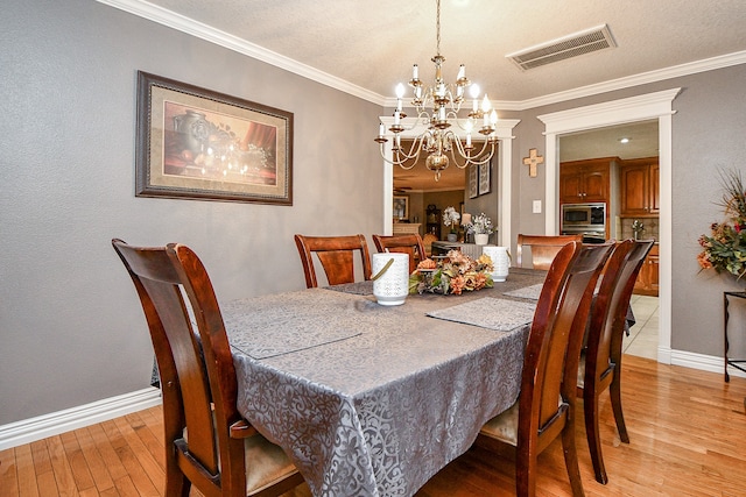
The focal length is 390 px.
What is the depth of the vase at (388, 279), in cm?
139.3
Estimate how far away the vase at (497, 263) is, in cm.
208.4
